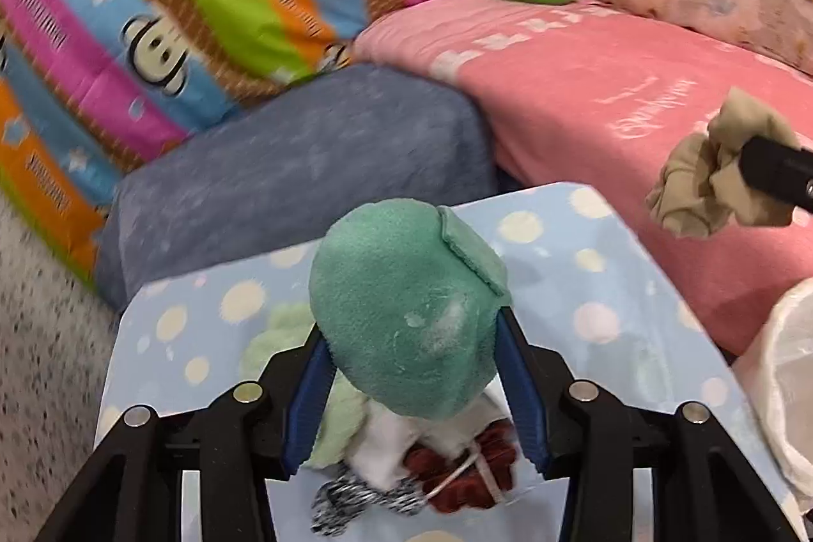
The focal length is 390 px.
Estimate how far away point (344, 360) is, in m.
0.103
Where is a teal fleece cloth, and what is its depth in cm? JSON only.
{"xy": [407, 287], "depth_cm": 10.3}
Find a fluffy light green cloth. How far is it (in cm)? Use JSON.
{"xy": [343, 423], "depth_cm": 23.3}
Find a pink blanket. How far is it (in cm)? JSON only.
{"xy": [585, 91], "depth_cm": 57.3}
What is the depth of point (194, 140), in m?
0.789
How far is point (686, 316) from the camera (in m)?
0.318
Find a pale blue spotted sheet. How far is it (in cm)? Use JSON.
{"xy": [592, 296], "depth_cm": 36.1}
